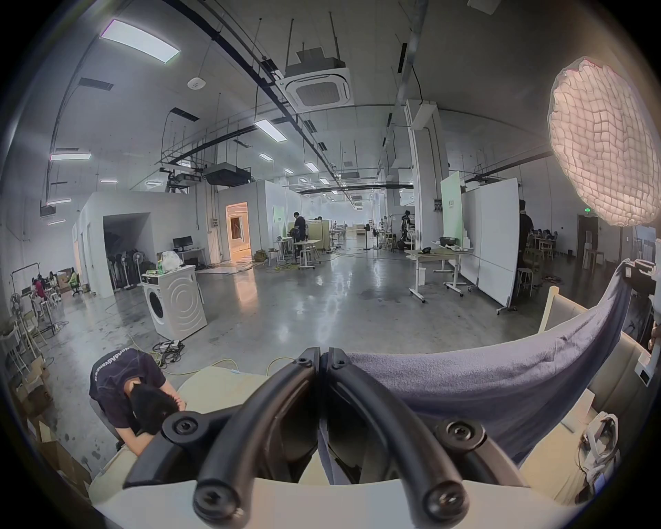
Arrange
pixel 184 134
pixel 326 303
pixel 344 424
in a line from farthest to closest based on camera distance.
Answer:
pixel 184 134 > pixel 326 303 > pixel 344 424

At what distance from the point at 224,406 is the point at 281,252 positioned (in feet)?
19.370

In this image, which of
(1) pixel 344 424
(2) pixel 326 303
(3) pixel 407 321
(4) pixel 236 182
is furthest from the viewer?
(4) pixel 236 182

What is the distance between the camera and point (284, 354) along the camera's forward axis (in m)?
1.788

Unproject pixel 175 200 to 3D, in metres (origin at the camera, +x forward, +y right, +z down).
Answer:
(5.267, -5.504, -2.297)

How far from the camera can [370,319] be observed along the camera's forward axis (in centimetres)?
243.6

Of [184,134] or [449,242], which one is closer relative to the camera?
[449,242]

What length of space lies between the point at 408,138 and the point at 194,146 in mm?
6965

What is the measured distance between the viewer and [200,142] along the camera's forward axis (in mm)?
4291

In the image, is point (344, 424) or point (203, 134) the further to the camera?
point (203, 134)

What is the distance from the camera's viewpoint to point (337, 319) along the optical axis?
2519 mm

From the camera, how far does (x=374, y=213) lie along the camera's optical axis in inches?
263.11

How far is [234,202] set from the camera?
654.9cm

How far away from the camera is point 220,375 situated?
32.99 inches

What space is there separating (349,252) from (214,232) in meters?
5.105

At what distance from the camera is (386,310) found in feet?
8.664

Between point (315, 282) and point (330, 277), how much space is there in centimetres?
42.9

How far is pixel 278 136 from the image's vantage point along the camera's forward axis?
12.822 feet

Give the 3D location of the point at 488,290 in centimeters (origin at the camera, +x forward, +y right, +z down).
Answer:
(252.4, 258.4, 41.9)

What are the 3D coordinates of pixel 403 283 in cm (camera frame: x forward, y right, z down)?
(365.5, 143.0, 36.5)

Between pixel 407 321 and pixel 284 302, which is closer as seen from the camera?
pixel 407 321

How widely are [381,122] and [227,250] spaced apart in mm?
7175

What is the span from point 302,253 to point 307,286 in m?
1.879
